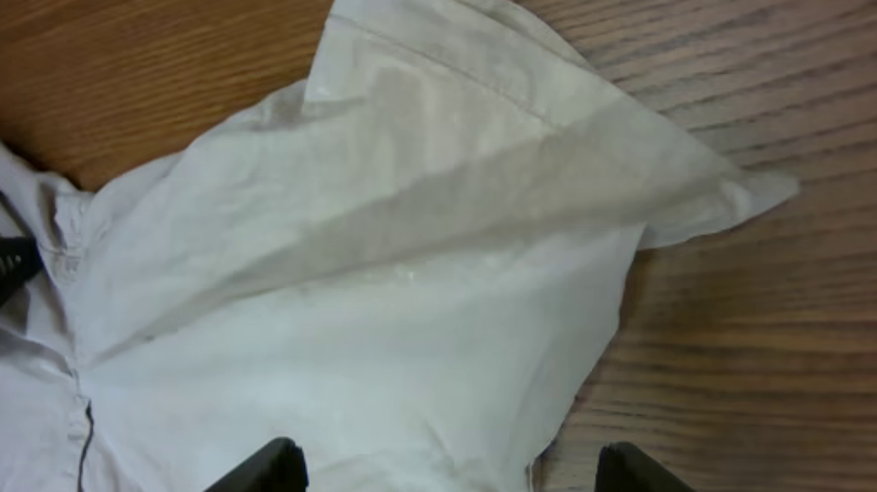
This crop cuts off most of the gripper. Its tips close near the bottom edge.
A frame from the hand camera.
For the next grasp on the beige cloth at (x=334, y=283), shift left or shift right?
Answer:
The answer is left.
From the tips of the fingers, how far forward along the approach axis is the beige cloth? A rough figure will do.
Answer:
18 cm along the approach axis.
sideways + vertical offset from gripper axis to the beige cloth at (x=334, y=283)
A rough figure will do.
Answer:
Shift 6 cm left and 5 cm down.
